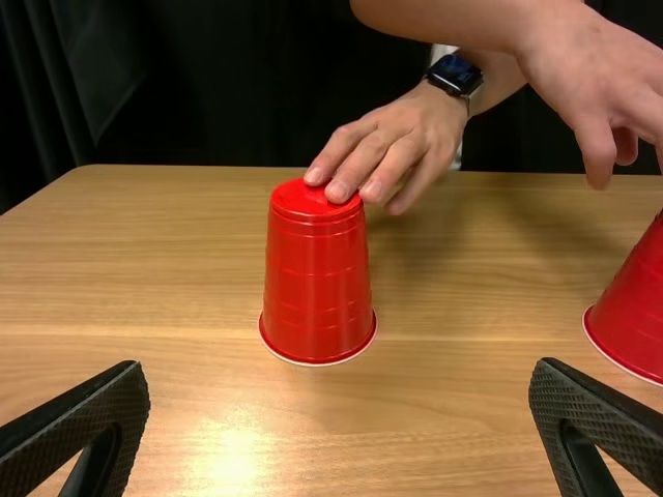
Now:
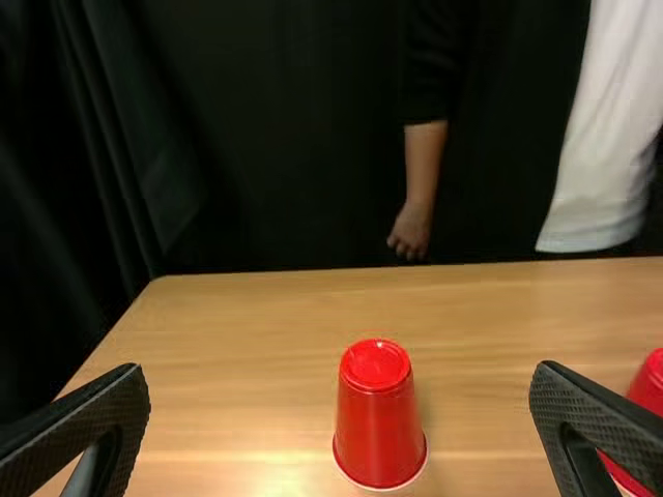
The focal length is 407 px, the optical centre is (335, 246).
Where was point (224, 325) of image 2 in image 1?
[154, 210]
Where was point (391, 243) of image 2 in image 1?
hidden
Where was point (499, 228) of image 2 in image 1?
[474, 137]
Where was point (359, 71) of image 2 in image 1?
out of view
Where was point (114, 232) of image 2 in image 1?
[31, 109]
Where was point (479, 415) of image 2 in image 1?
[439, 301]
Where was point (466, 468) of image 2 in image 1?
[420, 349]
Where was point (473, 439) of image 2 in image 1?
[431, 322]
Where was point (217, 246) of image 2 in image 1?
[157, 139]
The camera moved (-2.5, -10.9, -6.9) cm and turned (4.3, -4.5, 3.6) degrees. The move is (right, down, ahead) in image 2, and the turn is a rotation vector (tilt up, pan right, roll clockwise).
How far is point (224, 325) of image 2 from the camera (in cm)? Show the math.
In image 1: (154, 210)
Lens distortion: small
Corrected for the turn = (154, 210) rotated by (-4.3, 4.5, -3.6) degrees = (191, 251)
Shift in y = 251 − 325 = -74 px
Pixels from centre = 251 − 246 = 5 px
Depth = (focal length × move down − pixels from centre × move ahead) ÷ shift = (407 × (-10.9) − 5 × (-6.9)) ÷ (-74) = (-4436.3 − (-34.5)) ÷ (-74) = -4401.8 ÷ (-74) = 59.5 cm
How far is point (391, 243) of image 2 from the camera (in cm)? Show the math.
In image 1: hidden, so can't triangulate
Depth ≈ 74.0 cm
